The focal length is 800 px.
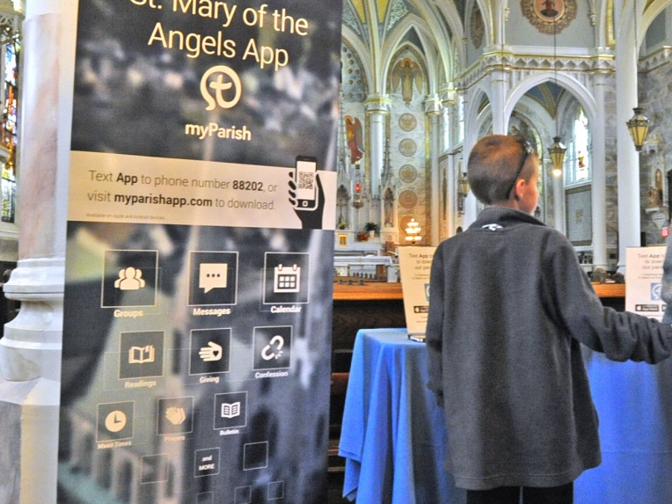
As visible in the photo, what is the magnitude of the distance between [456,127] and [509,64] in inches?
212

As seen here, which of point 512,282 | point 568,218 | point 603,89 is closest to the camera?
point 512,282

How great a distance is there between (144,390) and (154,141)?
0.73 m

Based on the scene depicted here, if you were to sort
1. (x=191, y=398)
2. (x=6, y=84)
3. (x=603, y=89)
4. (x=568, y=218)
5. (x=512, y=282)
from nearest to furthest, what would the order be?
(x=512, y=282), (x=191, y=398), (x=6, y=84), (x=603, y=89), (x=568, y=218)

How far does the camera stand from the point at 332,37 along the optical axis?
8.88 feet

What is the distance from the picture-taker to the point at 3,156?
14890mm

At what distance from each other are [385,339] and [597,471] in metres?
0.79

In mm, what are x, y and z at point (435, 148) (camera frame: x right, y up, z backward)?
(3729, 3879, -29520)

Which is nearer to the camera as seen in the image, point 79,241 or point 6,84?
point 79,241

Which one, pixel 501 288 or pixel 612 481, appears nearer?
pixel 501 288

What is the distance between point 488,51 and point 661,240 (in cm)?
703

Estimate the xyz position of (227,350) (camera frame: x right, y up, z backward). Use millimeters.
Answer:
(-333, -302, -2496)

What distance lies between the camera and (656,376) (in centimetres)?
248

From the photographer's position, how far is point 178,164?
2373mm

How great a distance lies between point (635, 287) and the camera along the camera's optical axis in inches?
101

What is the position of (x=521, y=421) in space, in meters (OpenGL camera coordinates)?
(0.46, -0.42, -2.00)

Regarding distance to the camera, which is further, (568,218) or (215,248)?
(568,218)

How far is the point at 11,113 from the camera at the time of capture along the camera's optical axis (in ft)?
52.7

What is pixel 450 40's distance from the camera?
81.9 ft

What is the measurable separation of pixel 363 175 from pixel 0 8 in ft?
58.0

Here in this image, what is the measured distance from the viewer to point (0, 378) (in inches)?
114

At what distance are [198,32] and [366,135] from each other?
28212 mm

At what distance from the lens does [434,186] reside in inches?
1169
